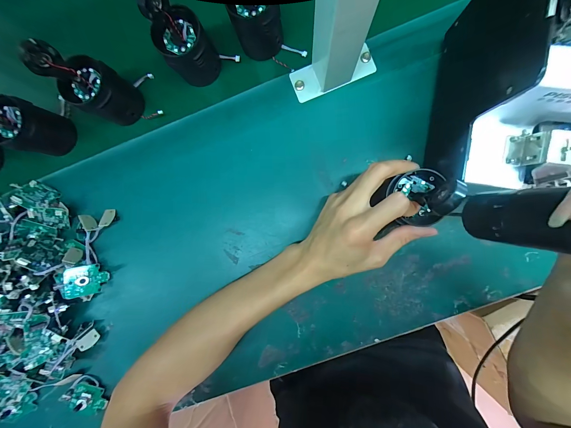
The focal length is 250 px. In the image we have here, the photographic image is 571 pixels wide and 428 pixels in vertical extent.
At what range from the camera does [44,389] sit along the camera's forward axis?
33.3 centimetres

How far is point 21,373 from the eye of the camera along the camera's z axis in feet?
1.020

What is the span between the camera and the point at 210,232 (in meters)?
0.410

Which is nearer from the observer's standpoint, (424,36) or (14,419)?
(424,36)

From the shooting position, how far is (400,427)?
0.239 meters

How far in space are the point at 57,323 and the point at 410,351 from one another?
500 millimetres

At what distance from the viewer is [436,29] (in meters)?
0.288

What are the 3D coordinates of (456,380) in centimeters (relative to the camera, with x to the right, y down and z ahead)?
(27.8, 27.1, 40.8)

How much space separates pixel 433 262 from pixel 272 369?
0.236m

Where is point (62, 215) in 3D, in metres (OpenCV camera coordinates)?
(-0.280, 0.002, 0.315)

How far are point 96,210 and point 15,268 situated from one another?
10.5 centimetres

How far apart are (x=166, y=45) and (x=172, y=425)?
0.480 metres

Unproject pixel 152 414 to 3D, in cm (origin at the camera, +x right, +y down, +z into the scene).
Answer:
(-13.0, 19.6, 24.5)

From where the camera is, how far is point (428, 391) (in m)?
0.351

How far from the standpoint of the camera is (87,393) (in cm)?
32.2

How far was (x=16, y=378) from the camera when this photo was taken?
31.1cm

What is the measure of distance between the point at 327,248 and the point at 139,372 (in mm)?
237

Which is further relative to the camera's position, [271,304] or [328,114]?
[328,114]

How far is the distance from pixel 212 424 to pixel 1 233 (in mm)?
391

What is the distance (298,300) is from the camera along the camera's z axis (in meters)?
0.312

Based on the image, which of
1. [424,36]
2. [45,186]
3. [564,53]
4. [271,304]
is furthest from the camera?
[45,186]

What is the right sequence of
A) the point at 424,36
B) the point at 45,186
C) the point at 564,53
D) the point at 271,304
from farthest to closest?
the point at 45,186 → the point at 424,36 → the point at 271,304 → the point at 564,53
